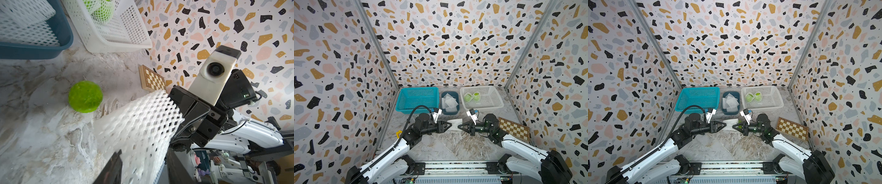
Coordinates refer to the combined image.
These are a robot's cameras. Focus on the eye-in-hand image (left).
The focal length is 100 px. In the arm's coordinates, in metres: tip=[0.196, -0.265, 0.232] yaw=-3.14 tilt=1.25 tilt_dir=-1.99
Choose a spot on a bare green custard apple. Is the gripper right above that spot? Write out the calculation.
Bare green custard apple: pixel (85, 96)
Going straight down, the gripper lands at: (61, 161)
Offset right in the image ≈ -0.019 m (as if seen from straight overhead; perspective puts the point's pixel right of the landing spot)
Offset up in the image ≈ 0.111 m
Image right, in the arm's axes = (cos(yaw), sin(yaw)) = (cos(-3.14), sin(-3.14)) = (-1.000, -0.002)
Image up, in the arm's axes = (-sin(yaw), cos(yaw)) = (0.002, -1.000)
Move = offset right · image right + offset up · image up = -0.019 · (-1.000, -0.002) + 0.111 · (0.002, -1.000) = (0.019, -0.111) m
New position = tip + move = (0.196, -0.265) + (0.019, -0.111) = (0.215, -0.376) m
Distance to move = √(0.019² + (-0.111)²) = 0.113 m
Lined up (within 0.02 m)? 0.113 ≥ 0.02, so no
